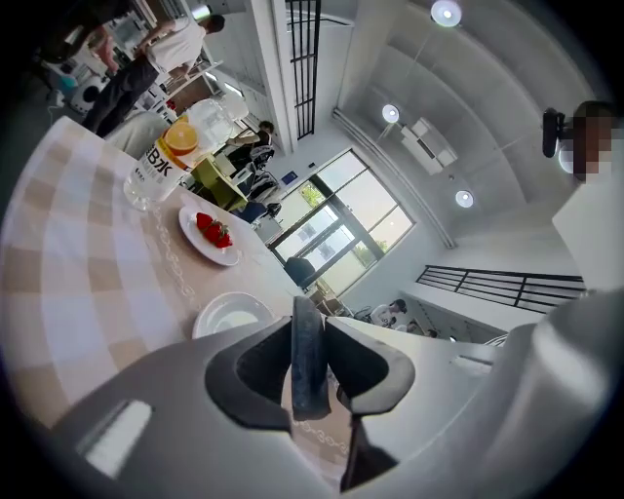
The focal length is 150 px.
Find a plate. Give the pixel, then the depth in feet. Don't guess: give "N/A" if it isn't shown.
x=208, y=318, 0.4 ft
